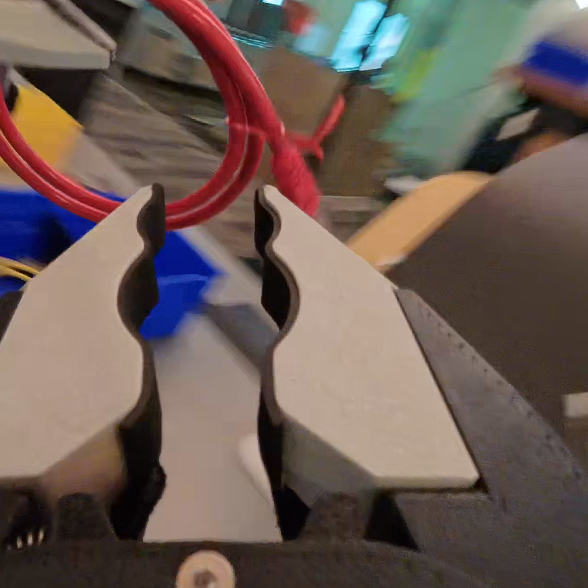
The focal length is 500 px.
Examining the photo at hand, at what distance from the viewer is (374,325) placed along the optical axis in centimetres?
9.1

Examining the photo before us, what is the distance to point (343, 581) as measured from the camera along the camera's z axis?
55 mm

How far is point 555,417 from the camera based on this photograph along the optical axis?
1.433ft

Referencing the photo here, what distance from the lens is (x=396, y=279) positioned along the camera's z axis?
515 millimetres

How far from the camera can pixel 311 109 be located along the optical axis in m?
3.410

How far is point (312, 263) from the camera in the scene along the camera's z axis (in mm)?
103

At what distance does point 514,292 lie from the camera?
1.625 feet

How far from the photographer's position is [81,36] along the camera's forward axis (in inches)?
5.71
